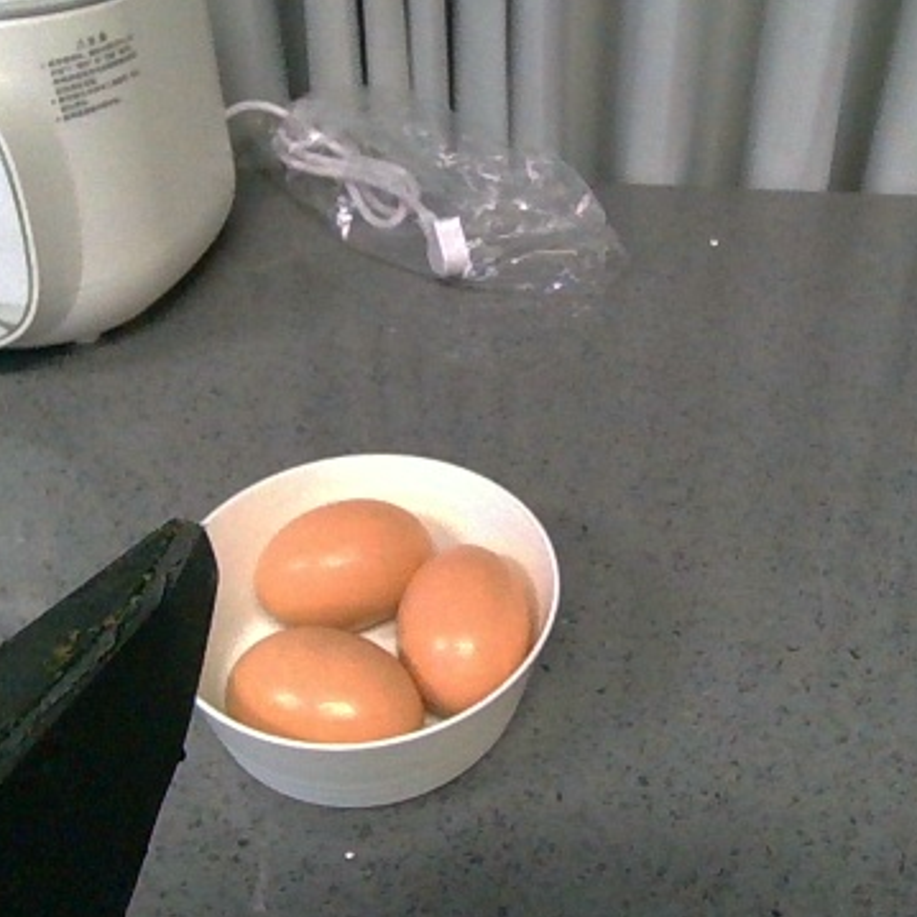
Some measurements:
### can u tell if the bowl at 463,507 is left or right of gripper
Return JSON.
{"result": "left"}

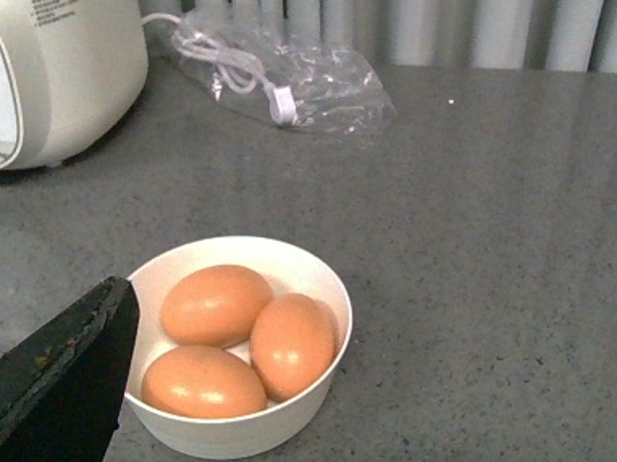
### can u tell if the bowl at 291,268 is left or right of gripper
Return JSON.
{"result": "left"}

